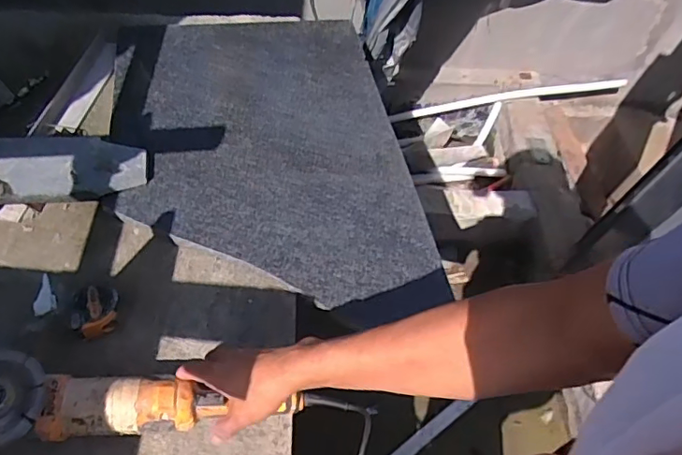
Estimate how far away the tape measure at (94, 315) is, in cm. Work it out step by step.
Edge pixels: (92, 284), (92, 338)
Real span ≈ 7.3 cm
Span in the image = 338 - 284 = 54 px
Focal length ≈ 530 px
Depth = focal length * real span / span in the image = 530 * 7.3 / 54 = 71.6 cm
